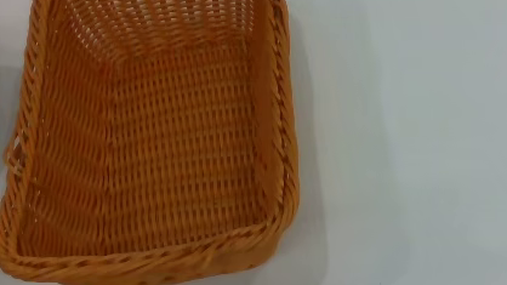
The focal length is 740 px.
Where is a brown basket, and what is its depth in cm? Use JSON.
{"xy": [148, 115], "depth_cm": 61.1}
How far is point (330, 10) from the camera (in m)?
0.654
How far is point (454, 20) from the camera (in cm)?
63.0
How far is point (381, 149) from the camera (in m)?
0.569
